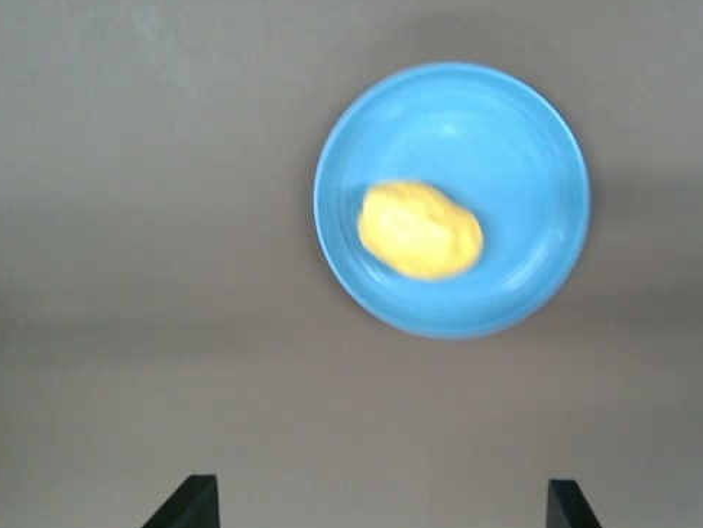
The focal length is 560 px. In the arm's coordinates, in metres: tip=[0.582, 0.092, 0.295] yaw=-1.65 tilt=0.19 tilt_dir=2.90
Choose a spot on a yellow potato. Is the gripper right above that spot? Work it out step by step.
Yellow potato: at (423, 233)
Spot straight below the gripper: (416, 268)
Gap right in the image ≈ 0.005 m
Gap up in the image ≈ 0.026 m
Image right, in the arm's axes = (cos(yaw), sin(yaw)) = (cos(-1.65), sin(-1.65)) = (-0.079, -0.997)
Image up, in the arm's axes = (-sin(yaw), cos(yaw)) = (0.997, -0.079)
Move = gap right · image right + gap up · image up = 0.005 · (-0.079, -0.997) + 0.026 · (0.997, -0.079) = (0.026, -0.007) m
Target = tip + move = (0.582, 0.092) + (0.026, -0.007) = (0.608, 0.085) m
Distance to move = √(0.026² + (-0.007)²) = 0.027 m
Lined up (within 0.02 m)? 0.027 ≥ 0.02, so no
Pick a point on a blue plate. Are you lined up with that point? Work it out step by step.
Blue plate: at (457, 128)
Spot straight below the gripper: (416, 268)
Gap right in the image ≈ 0.030 m
Gap up in the image ≈ 0.094 m
Image right, in the arm's axes = (cos(yaw), sin(yaw)) = (cos(-1.65), sin(-1.65)) = (-0.079, -0.997)
Image up, in the arm's axes = (-sin(yaw), cos(yaw)) = (0.997, -0.079)
Move = gap right · image right + gap up · image up = 0.030 · (-0.079, -0.997) + 0.094 · (0.997, -0.079) = (0.091, -0.037) m
Target = tip + move = (0.582, 0.092) + (0.091, -0.037) = (0.673, 0.055) m
Distance to move = √(0.091² + (-0.037)²) = 0.098 m
Lined up (within 0.02 m)? 0.098 ≥ 0.02, so no
